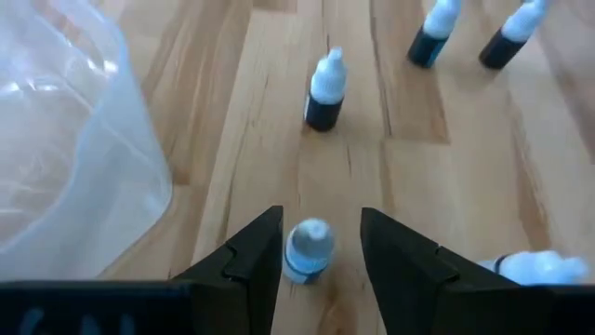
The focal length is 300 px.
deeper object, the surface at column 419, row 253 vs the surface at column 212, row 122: the surface at column 212, row 122
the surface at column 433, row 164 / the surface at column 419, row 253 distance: 0.116 meters
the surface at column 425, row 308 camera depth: 0.065 meters
